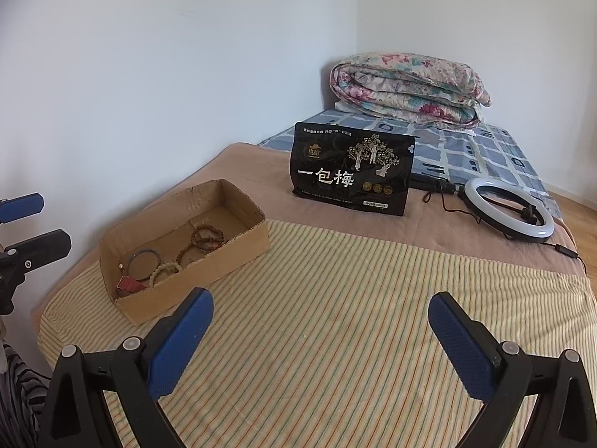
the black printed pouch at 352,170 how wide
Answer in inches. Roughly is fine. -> Roughly 6 in
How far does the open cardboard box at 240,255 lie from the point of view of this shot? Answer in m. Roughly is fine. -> Roughly 0.36 m
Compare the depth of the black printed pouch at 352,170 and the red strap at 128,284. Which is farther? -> The black printed pouch
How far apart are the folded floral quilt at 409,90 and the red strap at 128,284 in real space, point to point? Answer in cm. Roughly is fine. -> Roughly 119 cm
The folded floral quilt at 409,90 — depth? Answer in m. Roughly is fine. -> Roughly 1.02 m
